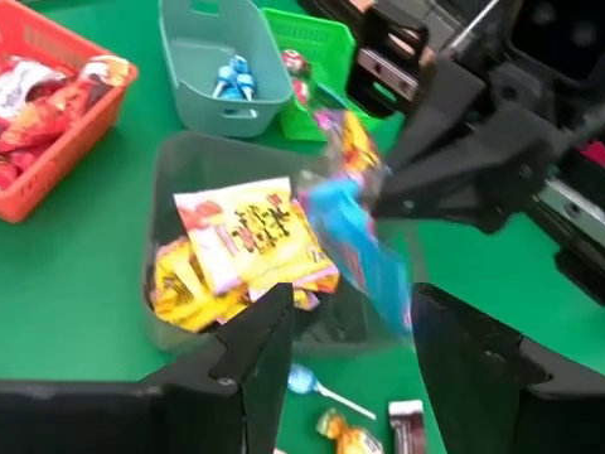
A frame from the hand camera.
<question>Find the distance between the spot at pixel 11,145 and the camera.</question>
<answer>26.7 centimeters</answer>
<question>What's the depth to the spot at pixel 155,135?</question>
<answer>36.9 centimeters</answer>
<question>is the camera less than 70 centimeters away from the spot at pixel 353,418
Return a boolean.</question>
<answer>true</answer>
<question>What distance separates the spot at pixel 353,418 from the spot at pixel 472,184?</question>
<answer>20.8 centimeters</answer>
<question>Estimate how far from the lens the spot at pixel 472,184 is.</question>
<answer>18.5 centimeters</answer>
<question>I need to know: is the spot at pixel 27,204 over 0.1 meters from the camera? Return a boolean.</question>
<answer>true</answer>
